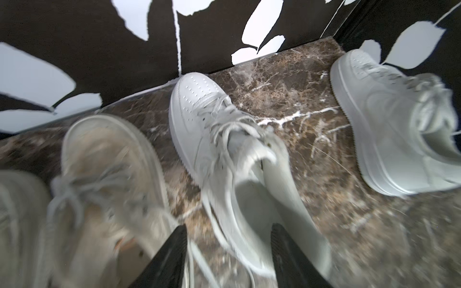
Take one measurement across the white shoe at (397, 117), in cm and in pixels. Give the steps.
Actual size ≈ 20.3 cm
Edges: (386, 65), (414, 193)
Size in the image = √((414 - 386)² + (193 - 65)²) = 131 px
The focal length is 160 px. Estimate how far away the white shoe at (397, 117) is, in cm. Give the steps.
Depth = focal length × actual size / size in the image = 160 × 20.3 / 131 = 24.8 cm
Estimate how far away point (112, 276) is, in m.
0.159
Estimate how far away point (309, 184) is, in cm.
26.9
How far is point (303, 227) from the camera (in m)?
0.155
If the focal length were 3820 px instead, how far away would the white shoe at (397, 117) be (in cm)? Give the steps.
Depth = focal length × actual size / size in the image = 3820 × 20.3 / 131 = 592.0 cm
